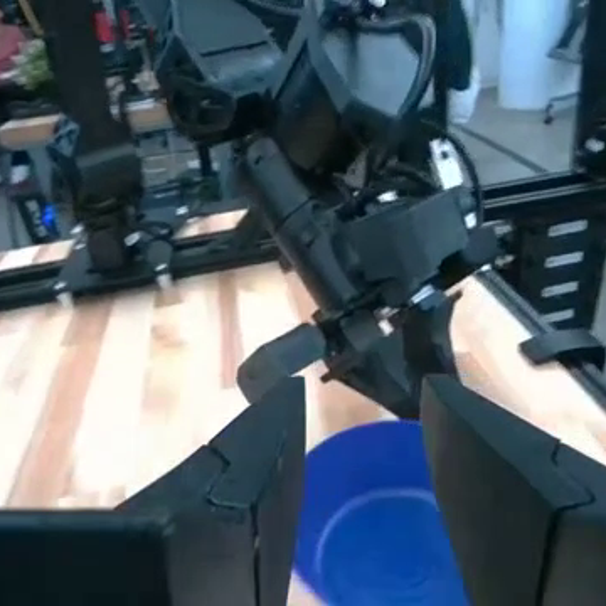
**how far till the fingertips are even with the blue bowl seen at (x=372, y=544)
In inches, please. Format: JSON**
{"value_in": 5.9}

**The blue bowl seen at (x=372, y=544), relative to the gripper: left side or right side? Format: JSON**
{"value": "right"}

